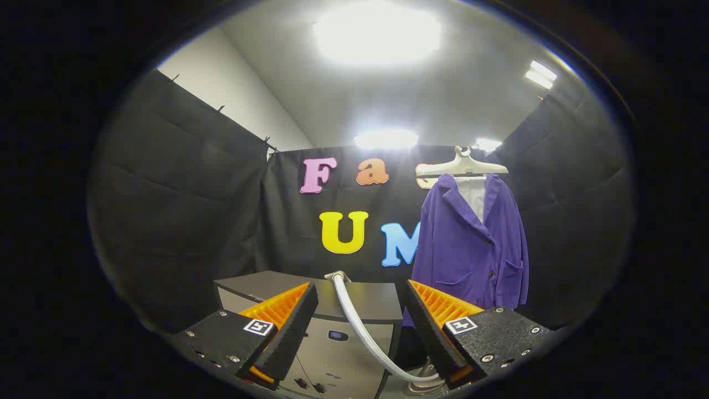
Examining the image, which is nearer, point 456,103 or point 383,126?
point 456,103

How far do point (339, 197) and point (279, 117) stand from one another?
1.685m

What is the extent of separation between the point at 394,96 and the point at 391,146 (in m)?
1.283

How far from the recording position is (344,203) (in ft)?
3.915

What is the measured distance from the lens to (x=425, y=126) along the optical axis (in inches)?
101.54

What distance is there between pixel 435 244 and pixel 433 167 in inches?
13.21

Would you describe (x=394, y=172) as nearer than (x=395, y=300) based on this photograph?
No

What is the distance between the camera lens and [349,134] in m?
2.892

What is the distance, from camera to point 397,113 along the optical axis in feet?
7.590

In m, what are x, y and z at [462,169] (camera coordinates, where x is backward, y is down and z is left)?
(-0.596, -0.162, -0.392)

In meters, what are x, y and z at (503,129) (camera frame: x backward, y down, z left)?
(-2.226, -1.605, -2.625)

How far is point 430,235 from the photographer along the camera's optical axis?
54.4cm

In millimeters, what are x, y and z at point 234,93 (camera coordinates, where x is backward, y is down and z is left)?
(-1034, -1200, 1152)

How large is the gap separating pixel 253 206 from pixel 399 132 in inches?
104.07

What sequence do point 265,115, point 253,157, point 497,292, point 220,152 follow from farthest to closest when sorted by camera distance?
point 265,115
point 253,157
point 220,152
point 497,292

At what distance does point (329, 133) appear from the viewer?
9.229 feet

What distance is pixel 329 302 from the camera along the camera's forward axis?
1.393ft

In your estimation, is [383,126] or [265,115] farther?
[383,126]

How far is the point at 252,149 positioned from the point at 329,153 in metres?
0.620

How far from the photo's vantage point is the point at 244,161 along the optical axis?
108.1 centimetres

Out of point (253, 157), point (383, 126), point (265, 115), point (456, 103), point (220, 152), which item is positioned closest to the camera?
point (220, 152)

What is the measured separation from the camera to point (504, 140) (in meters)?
0.928

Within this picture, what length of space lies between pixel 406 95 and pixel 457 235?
7.523ft
